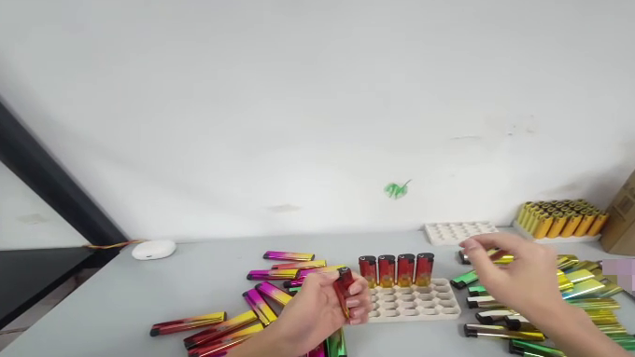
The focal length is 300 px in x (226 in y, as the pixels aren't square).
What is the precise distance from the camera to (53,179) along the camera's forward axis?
0.537m

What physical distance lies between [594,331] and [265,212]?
478mm

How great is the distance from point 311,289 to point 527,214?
41.1 cm

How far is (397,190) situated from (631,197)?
0.336 m

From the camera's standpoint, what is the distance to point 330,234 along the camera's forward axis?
518 millimetres

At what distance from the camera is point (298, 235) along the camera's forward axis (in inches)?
20.51

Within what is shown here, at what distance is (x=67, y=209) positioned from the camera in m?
0.545

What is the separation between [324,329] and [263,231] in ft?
0.977

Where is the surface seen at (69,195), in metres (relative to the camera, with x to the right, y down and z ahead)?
(-0.381, 0.043, 0.542)

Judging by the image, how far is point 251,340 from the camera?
0.750 feet

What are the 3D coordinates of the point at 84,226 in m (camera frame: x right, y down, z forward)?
(-0.384, 0.112, 0.558)

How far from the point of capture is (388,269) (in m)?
0.341

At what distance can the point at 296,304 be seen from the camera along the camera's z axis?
9.39 inches

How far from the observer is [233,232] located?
0.543m

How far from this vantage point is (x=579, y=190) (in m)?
0.443

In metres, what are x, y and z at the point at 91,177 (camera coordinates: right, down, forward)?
(-0.348, 0.007, 0.551)
